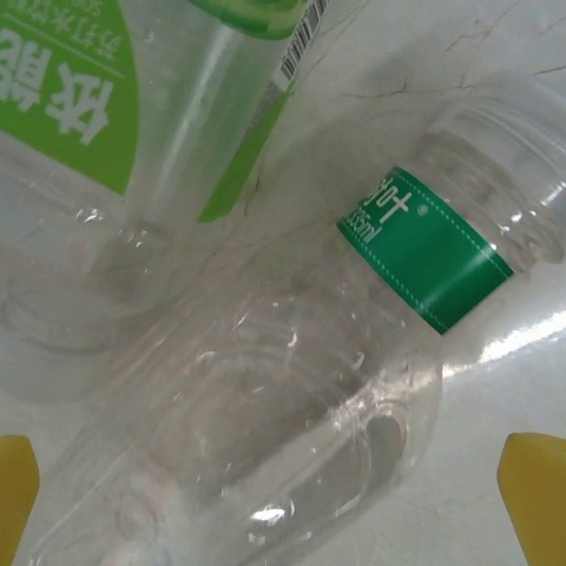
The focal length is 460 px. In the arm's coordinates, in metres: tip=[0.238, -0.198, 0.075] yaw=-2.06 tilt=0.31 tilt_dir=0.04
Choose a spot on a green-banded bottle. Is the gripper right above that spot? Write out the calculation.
Green-banded bottle: at (423, 248)
Where the gripper would land: (294, 362)
Offset right in the picture ≈ 0.030 m
Offset up in the picture ≈ 0.042 m
Picture right, in the arm's axes = (cos(yaw), sin(yaw)) = (cos(-2.06), sin(-2.06)) = (-0.470, -0.883)
Picture up, in the arm's axes = (-sin(yaw), cos(yaw)) = (0.883, -0.470)
Move = offset right × picture right + offset up × picture up = 0.030 × (-0.470, -0.883) + 0.042 × (0.883, -0.470) = (0.023, -0.046) m
Goal = tip + move = (0.238, -0.198) + (0.023, -0.046) = (0.261, -0.244) m
Distance to move = √(0.023² + (-0.046)²) = 0.051 m
Lined up (within 0.02 m)? 0.051 ≥ 0.02, so no
